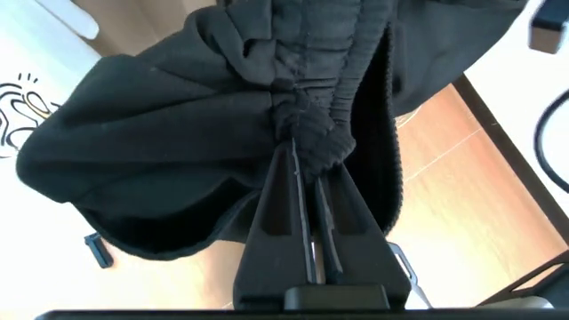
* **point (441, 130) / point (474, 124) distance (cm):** 16.2
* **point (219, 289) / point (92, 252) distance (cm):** 52.0
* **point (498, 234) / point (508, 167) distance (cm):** 30.2
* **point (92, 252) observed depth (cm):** 112.0
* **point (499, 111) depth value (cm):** 119.9
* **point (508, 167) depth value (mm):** 1268
